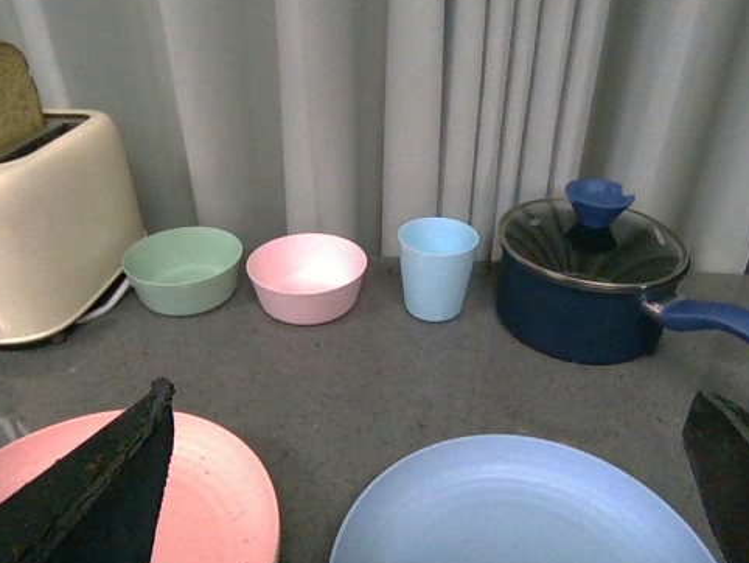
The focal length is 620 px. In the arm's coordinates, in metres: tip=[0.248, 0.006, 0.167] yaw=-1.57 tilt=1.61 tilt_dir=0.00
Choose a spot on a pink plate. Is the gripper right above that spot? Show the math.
Pink plate: at (226, 514)
Going straight down, the gripper lands: below the image
Error right in the image ≈ -0.108 m
Error up in the image ≈ 0.194 m
Image right, in the arm's axes = (cos(yaw), sin(yaw)) = (cos(-1.57), sin(-1.57)) = (0.001, -1.000)
Image up, in the arm's axes = (-sin(yaw), cos(yaw)) = (1.000, 0.001)
Move = error right × image right + error up × image up = -0.108 × (0.001, -1.000) + 0.194 × (1.000, 0.001) = (0.194, 0.108) m
Goal = tip + move = (0.248, 0.006) + (0.194, 0.108) = (0.442, 0.114) m
Distance to move = √(0.194² + 0.108²) = 0.222 m
Lined up (within 0.02 m)? 0.222 ≥ 0.02, so no
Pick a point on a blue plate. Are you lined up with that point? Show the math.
Blue plate: at (529, 545)
Going straight down, the gripper lands: below the image
Error right in the image ≈ 0.081 m
Error up in the image ≈ 0.182 m
Image right, in the arm's axes = (cos(yaw), sin(yaw)) = (cos(-1.57), sin(-1.57)) = (0.001, -1.000)
Image up, in the arm's axes = (-sin(yaw), cos(yaw)) = (1.000, 0.001)
Move = error right × image right + error up × image up = 0.081 × (0.001, -1.000) + 0.182 × (1.000, 0.001) = (0.182, -0.081) m
Goal = tip + move = (0.248, 0.006) + (0.182, -0.081) = (0.430, -0.075) m
Distance to move = √(0.182² + (-0.081)²) = 0.199 m
Lined up (within 0.02 m)? 0.199 ≥ 0.02, so no
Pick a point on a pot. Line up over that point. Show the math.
Pot: at (591, 280)
Going straight down, the gripper lands: below the image
Error right in the image ≈ 0.164 m
Error up in the image ≈ 0.367 m
Image right, in the arm's axes = (cos(yaw), sin(yaw)) = (cos(-1.57), sin(-1.57)) = (0.001, -1.000)
Image up, in the arm's axes = (-sin(yaw), cos(yaw)) = (1.000, 0.001)
Move = error right × image right + error up × image up = 0.164 × (0.001, -1.000) + 0.367 × (1.000, 0.001) = (0.367, -0.164) m
Goal = tip + move = (0.248, 0.006) + (0.367, -0.164) = (0.615, -0.158) m
Distance to move = √(0.367² + (-0.164)²) = 0.402 m
Lined up already (within 0.02 m)? 0.402 ≥ 0.02, so no
